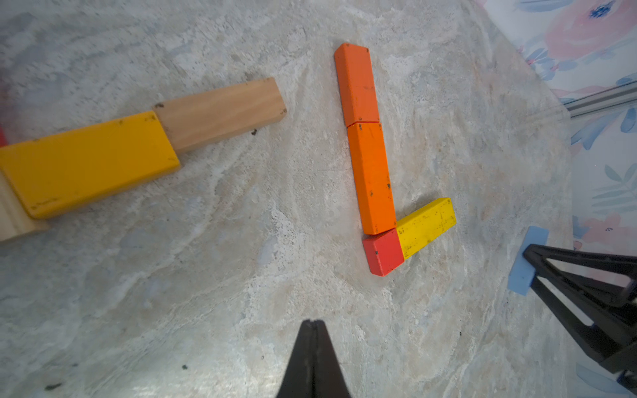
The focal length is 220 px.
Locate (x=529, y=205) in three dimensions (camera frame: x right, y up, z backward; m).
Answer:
(0.366, -0.004, -0.379)

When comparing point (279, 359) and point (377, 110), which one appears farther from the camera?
point (377, 110)

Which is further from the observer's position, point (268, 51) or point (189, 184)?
point (268, 51)

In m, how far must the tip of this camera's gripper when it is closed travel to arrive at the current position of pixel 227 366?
0.084

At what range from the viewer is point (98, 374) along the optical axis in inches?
4.39

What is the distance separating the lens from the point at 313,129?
0.179 m

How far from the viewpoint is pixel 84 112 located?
0.374ft

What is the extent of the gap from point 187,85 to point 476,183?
0.340m

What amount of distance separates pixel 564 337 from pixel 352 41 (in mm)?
627

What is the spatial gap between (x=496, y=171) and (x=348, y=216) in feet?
0.914

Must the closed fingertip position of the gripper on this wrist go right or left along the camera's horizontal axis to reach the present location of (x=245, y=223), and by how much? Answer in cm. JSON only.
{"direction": "left", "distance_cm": 4.6}

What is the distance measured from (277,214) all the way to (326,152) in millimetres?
64

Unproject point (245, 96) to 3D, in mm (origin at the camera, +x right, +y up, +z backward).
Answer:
(-44, 63, -141)

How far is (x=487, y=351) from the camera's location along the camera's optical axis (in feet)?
0.951

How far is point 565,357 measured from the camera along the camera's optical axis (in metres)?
0.423

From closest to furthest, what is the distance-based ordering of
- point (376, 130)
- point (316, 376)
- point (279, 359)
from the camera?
point (316, 376), point (279, 359), point (376, 130)

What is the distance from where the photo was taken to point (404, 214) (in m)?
0.227

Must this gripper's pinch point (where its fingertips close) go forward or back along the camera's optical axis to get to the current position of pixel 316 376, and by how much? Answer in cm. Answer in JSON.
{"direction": "back", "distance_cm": 3.0}

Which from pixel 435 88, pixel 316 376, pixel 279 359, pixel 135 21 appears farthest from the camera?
pixel 435 88

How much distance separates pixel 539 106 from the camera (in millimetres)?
421

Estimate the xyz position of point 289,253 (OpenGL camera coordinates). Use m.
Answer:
(-0.018, -0.035, -0.164)

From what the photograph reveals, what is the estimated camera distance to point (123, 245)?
0.119 metres

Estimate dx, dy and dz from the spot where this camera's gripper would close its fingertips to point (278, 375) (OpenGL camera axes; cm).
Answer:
(-2.5, -6.2, -6.0)

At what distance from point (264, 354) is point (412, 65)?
0.293 metres

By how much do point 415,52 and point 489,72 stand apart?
169mm

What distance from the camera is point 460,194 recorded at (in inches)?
10.95

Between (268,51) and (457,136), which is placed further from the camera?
(457,136)
